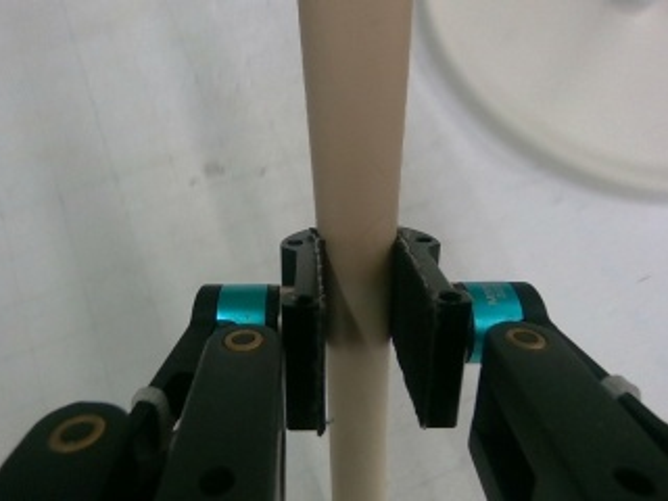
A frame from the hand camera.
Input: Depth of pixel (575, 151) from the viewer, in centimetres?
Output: Roughly 19.7 centimetres
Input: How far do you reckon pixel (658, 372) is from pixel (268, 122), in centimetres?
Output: Roughly 18.8 centimetres
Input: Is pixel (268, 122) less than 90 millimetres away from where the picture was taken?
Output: No
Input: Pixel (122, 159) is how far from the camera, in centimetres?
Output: Roughly 19.0 centimetres
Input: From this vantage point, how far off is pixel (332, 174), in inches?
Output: Roughly 3.1 inches
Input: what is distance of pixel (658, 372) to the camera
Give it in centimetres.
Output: Roughly 18.2 centimetres
